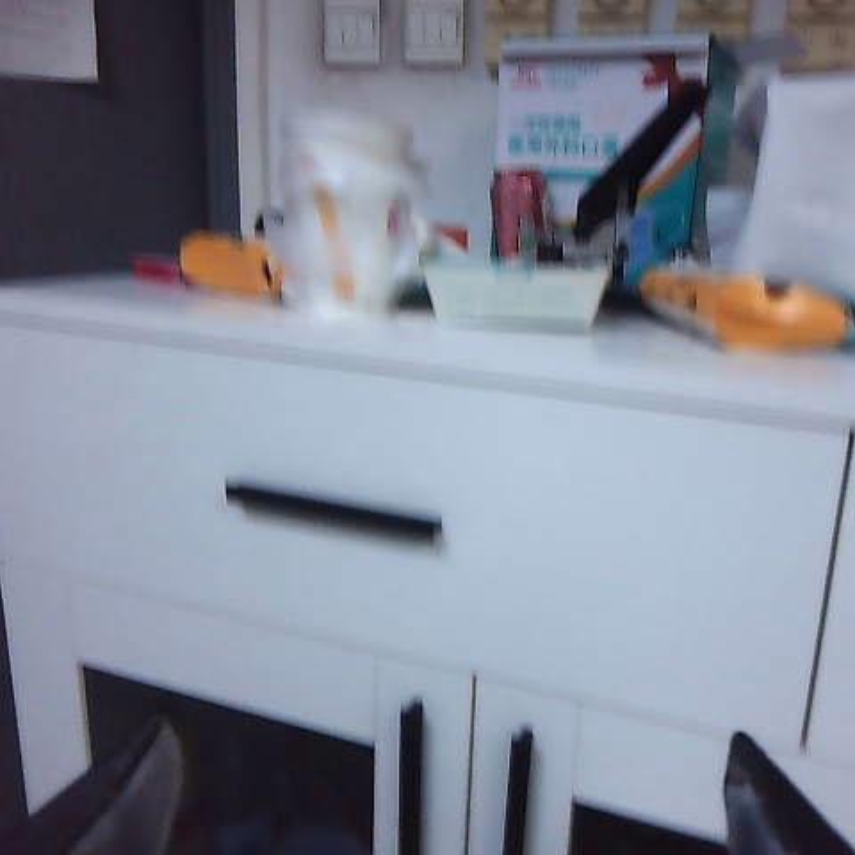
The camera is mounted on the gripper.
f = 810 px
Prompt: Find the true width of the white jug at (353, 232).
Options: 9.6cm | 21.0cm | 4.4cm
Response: 9.6cm

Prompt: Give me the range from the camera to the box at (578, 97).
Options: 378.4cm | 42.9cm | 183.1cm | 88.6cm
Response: 88.6cm

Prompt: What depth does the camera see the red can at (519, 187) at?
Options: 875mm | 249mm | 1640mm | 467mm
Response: 875mm

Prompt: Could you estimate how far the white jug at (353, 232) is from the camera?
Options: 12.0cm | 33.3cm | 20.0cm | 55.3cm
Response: 55.3cm

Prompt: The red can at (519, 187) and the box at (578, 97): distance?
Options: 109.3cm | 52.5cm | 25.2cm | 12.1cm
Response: 12.1cm

